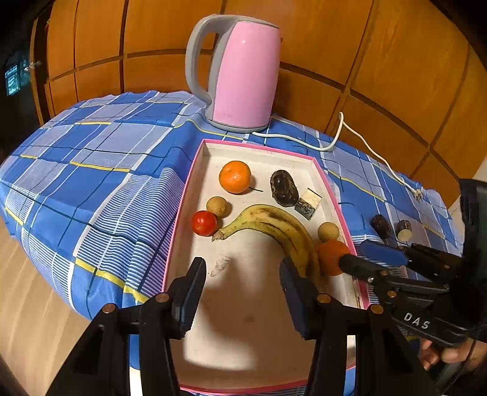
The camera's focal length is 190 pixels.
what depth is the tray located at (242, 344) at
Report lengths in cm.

13.0 cm

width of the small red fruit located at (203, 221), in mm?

25 mm

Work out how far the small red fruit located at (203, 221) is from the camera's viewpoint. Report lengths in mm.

179 mm

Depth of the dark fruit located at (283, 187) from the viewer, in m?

0.221 m

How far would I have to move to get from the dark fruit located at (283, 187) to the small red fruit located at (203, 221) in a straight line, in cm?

10.4 cm

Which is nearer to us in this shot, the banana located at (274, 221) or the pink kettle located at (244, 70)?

The banana

